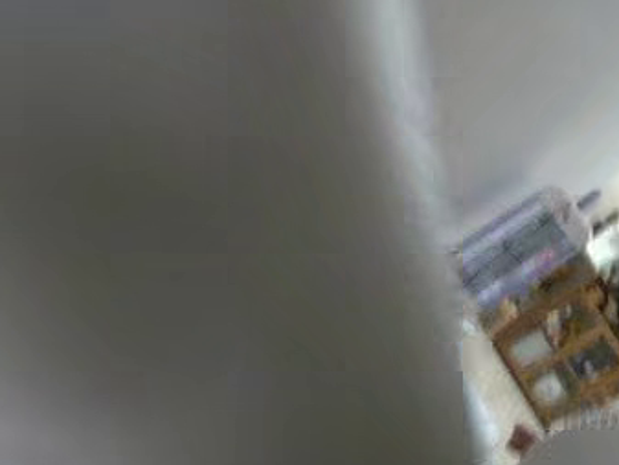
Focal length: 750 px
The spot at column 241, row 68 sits 6.7 centimetres from the camera.
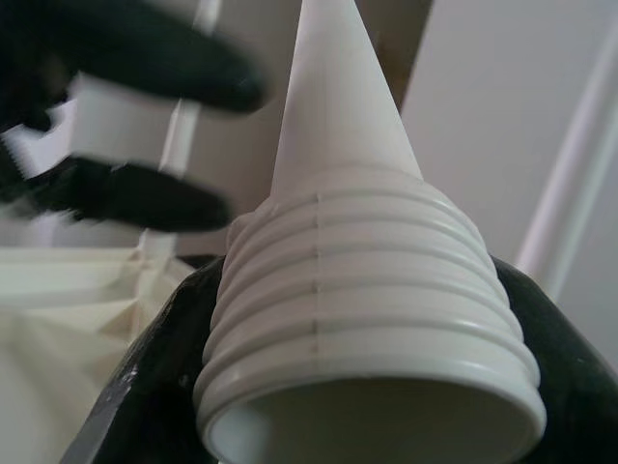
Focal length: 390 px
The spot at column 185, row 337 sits 6.1 centimetres from the camera.
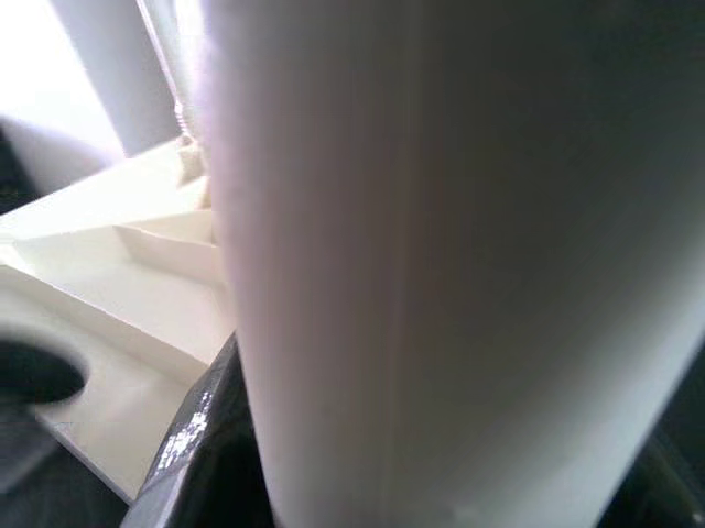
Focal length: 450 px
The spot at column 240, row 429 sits 6.0 centimetres from the camera.
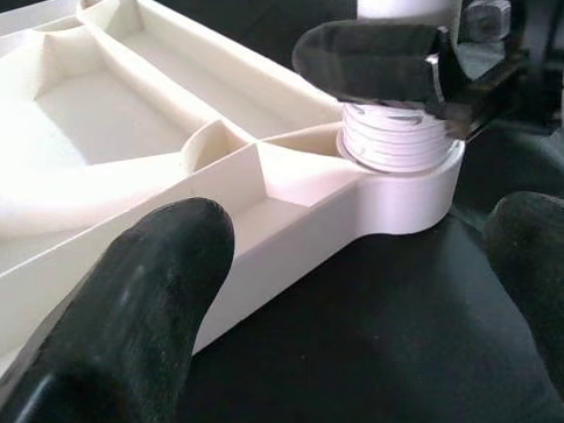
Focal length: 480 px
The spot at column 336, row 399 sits 17.6 centimetres from the camera.
